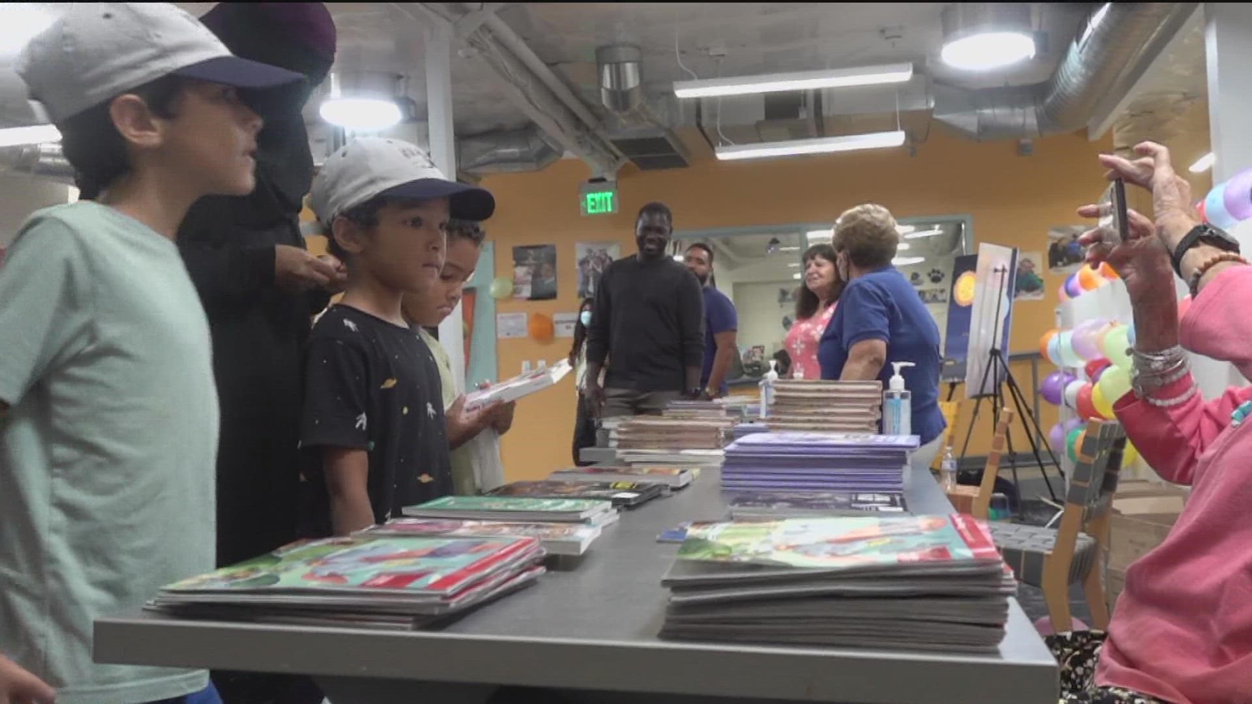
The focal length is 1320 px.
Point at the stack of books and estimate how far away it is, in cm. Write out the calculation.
Location: (362, 580)
Opposite edges: (148, 607), (538, 565)
Size in the image = √((538 - 148)² + (607 - 565)²) = 392 px
True size ≈ 34.0 cm
Depth = focal length × true size / size in the image = 1320 × 34.0 / 392 = 114.5 cm
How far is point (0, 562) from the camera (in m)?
1.253
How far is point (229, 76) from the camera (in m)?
1.341
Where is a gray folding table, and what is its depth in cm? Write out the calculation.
Location: (591, 637)
Opposite edges: (95, 637), (1042, 644)
Size in the image = √((1042 - 95)² + (644 - 637)²) = 947 px
True size ≈ 78.5 cm
Depth = focal length × true size / size in the image = 1320 × 78.5 / 947 = 109.4 cm
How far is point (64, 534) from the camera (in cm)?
124.5
